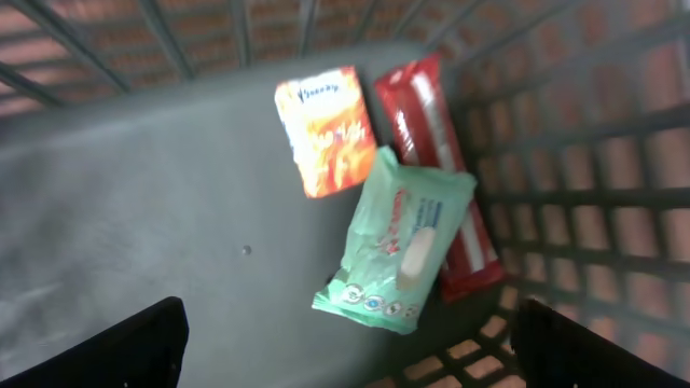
**Is the red pack seen at 426,97 within 3cm of the gripper's line of approach? (yes/no)**
No.

**Is the gripper to the left of the orange packet in the image? (yes/no)**
No.

**So if I just push forward from here, do I pass within 4cm of the green wipes pack seen at 404,243? (yes/no)**
No.

**What's the distance to the orange packet from the camera position (cm)? Number only.**
21.9

